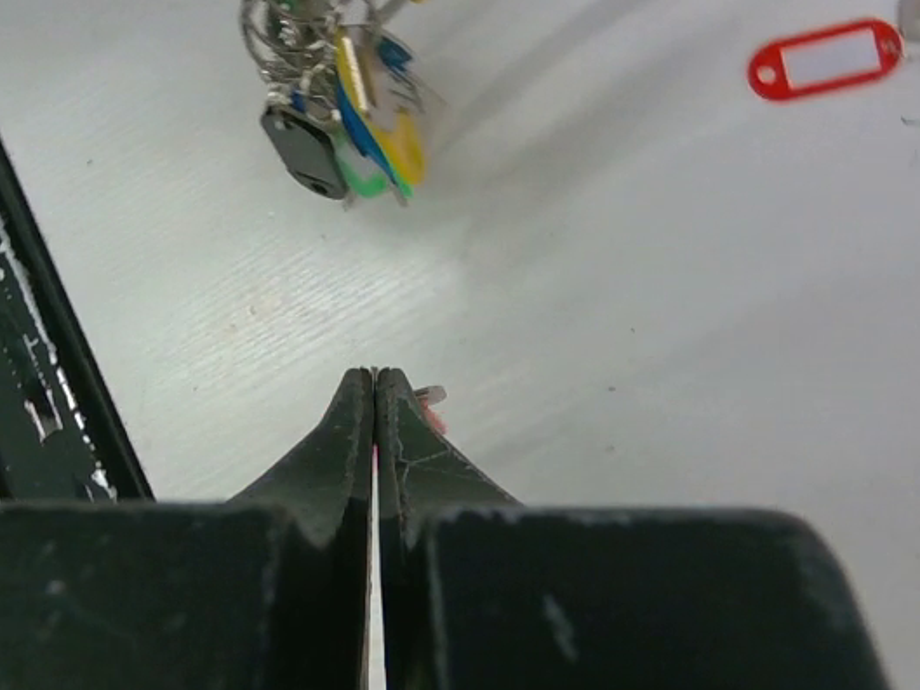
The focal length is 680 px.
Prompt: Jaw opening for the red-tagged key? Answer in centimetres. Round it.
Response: 2cm

